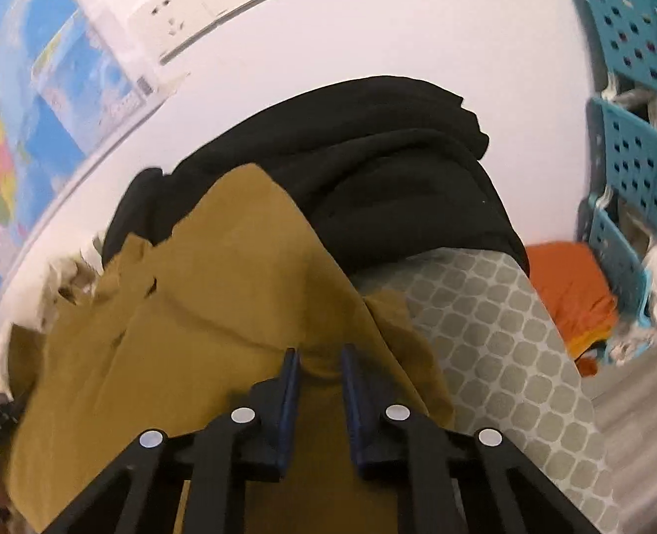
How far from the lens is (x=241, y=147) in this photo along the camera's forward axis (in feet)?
0.919

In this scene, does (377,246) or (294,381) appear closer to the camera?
(294,381)

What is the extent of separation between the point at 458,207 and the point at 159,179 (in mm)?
312

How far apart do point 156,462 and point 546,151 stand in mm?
582

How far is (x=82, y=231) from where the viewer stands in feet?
1.402

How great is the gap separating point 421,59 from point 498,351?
361mm

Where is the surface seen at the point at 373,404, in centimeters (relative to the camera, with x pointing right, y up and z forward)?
(1.3, -4.0, 8.2)

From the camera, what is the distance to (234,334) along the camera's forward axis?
0.139 m

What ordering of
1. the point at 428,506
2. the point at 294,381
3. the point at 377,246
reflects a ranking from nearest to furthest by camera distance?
the point at 428,506, the point at 294,381, the point at 377,246

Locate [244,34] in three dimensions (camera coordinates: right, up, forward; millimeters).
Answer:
(-96, 279, 274)

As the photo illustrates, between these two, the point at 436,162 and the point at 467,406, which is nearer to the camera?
the point at 467,406

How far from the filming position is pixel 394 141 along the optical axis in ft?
0.627

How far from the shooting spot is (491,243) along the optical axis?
0.139 metres

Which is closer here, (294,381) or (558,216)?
(294,381)

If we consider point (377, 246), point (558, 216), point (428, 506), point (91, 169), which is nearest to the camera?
point (428, 506)

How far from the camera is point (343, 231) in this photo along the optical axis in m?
0.163

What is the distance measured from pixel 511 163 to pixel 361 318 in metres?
0.452

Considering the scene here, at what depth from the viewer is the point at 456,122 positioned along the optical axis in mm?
213

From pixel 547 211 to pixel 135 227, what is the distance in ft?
2.161

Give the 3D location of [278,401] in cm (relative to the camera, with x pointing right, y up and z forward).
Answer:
(-1.4, -3.9, 8.2)

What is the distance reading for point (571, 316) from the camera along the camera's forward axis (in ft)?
1.312

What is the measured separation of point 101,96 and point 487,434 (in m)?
0.505

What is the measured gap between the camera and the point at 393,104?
0.230 m
